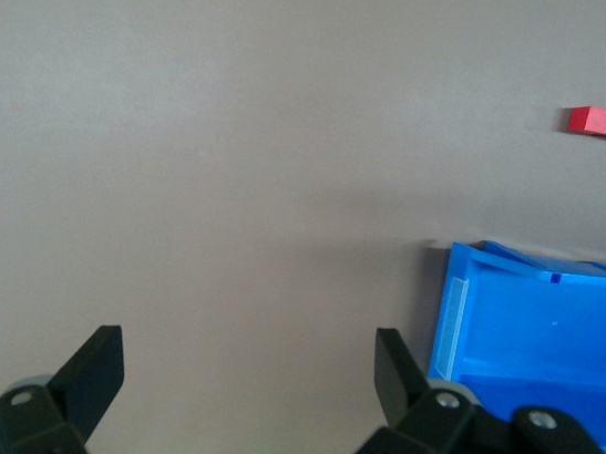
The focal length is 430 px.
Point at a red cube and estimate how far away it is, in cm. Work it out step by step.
Pixel: (589, 119)
Endpoints: (587, 133), (591, 106)
Size in the image = sqrt((591 - 587)^2 + (133 - 106)^2) = 27 px
Actual size: about 3.9 cm
Distance from the camera = focal length * actual size / size in the image = 430 * 3.9 / 27 = 62.1 cm
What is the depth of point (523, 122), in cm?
64.2
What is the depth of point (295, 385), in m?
0.671
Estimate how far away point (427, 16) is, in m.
0.618
